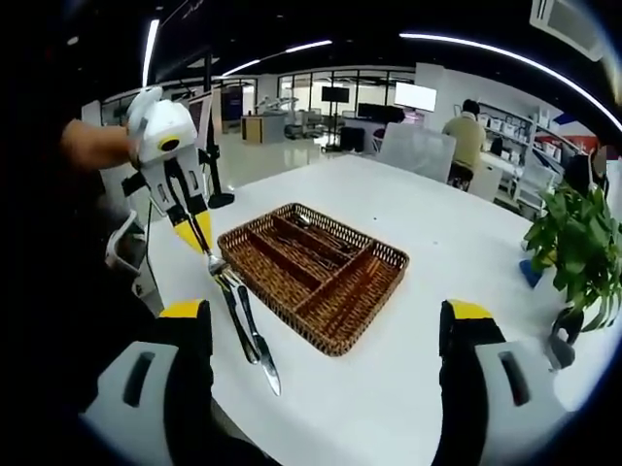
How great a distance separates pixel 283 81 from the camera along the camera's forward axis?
18.556 feet

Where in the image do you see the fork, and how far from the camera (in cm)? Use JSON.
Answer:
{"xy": [216, 262], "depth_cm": 18.6}

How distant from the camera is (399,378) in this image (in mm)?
223

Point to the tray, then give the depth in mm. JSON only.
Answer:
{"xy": [390, 257], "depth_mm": 431}

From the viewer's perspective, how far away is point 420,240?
0.54 m

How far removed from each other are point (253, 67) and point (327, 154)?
4178 millimetres

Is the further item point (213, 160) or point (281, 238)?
point (213, 160)

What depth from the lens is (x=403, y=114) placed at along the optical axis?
267.1 centimetres

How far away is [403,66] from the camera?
4104mm

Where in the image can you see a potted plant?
[573,243]

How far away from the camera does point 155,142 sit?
15.3 centimetres

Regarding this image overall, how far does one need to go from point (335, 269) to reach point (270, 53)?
596.0 centimetres

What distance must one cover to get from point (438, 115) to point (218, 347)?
5353 mm

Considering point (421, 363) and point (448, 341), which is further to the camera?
point (421, 363)

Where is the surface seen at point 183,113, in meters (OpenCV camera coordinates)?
(-0.148, -0.111, 0.163)

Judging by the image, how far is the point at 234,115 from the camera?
5.50 m

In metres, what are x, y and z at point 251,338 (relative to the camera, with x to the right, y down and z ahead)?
(-0.112, 0.195, 0.273)

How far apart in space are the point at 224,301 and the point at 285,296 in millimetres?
118

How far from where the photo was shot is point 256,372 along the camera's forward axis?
8.68 inches

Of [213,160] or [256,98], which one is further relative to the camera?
[256,98]
